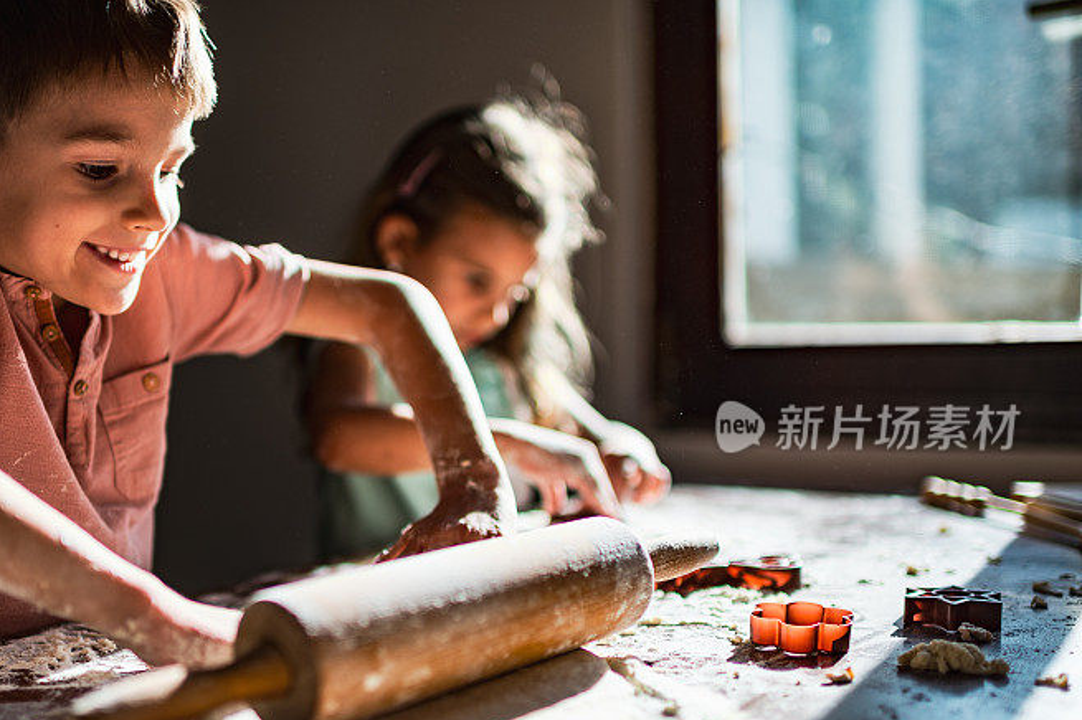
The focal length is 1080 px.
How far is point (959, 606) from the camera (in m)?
0.84
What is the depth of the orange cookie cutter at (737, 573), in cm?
100.8
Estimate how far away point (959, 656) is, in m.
0.73
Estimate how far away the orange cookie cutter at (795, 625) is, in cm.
80.4
